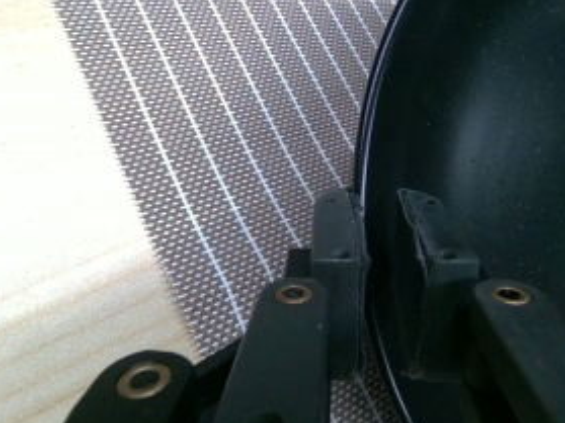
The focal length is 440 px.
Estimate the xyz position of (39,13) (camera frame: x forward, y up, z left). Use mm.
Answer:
(144, 61, 74)

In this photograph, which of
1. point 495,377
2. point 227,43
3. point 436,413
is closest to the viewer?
point 495,377

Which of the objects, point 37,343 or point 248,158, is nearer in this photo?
point 37,343

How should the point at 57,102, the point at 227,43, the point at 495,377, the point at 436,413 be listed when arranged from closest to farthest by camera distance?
the point at 495,377
the point at 436,413
the point at 57,102
the point at 227,43

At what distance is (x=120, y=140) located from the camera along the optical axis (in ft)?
0.449

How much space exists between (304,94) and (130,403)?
130 millimetres

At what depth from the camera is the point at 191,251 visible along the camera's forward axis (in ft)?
0.428

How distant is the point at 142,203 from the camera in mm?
132

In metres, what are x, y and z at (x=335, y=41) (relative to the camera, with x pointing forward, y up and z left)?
(0.180, 0.071, -0.022)

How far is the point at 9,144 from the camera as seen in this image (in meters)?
0.127

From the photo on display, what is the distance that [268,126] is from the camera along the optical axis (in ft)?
0.507

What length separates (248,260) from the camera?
0.134m

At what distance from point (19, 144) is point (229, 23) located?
0.083 m

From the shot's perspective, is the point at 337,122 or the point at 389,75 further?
the point at 337,122

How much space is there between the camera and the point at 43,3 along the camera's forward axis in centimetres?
14.6

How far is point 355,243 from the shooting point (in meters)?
0.086

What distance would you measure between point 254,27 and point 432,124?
0.080 meters

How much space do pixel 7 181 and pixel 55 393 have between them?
0.182 ft

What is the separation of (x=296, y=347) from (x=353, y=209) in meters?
0.046

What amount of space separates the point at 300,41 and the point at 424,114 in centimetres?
6.7

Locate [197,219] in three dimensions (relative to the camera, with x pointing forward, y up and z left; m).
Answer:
(0.135, -0.002, 0.025)

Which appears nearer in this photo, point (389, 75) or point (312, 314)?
point (312, 314)

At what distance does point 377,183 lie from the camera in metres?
0.118
